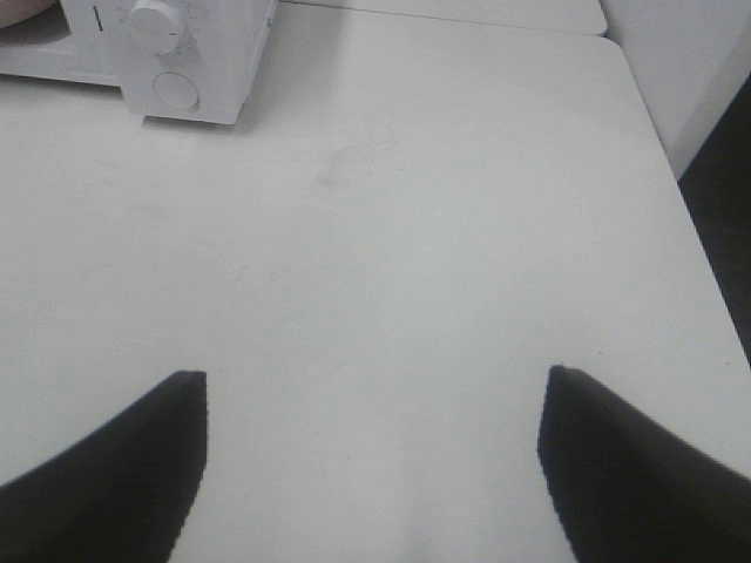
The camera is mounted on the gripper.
Question: Turning the photo 90 degrees so its right edge becomes the bottom, would the round button @ [176, 88] be below or above the gripper?
Answer: above

Question: If the robot turns its camera a little to the right, does the round button @ [176, 88] move toward the middle of the view?
Answer: no

